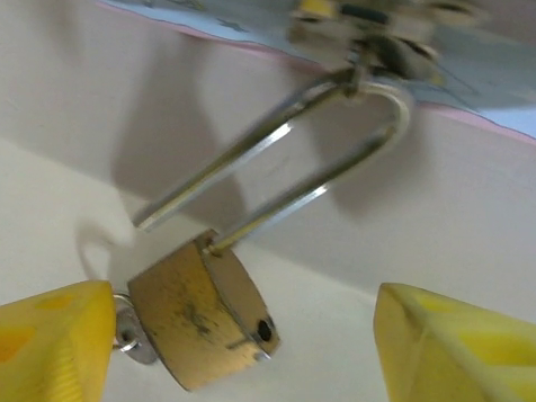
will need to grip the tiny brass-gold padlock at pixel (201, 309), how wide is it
26 millimetres.
